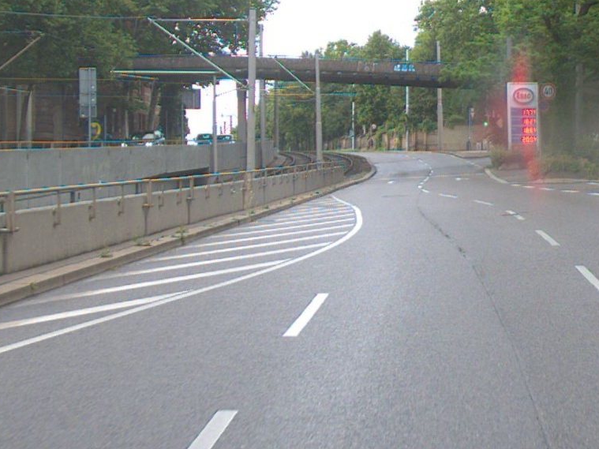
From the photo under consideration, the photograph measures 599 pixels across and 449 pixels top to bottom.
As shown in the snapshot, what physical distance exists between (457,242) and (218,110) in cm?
5356

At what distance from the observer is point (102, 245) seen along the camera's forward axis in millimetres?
18584

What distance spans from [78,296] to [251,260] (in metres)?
4.23

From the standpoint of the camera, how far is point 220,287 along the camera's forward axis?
14.2 meters

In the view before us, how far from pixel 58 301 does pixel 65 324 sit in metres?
1.66

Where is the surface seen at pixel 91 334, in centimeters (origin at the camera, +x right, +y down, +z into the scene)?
(-166, 84, 1077)

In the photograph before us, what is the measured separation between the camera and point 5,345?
10256mm

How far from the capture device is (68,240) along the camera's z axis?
1686 centimetres

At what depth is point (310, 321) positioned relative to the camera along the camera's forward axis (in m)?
11.4

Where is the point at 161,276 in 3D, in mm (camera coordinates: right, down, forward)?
(-1624, 588, 15758)

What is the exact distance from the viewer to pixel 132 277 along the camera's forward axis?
51.3ft

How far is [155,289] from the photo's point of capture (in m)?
14.2

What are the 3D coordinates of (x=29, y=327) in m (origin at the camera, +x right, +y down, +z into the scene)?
(-2.23, 0.81, 11.24)

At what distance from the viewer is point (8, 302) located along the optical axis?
1307cm

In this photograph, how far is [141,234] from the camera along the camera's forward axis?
64.1ft
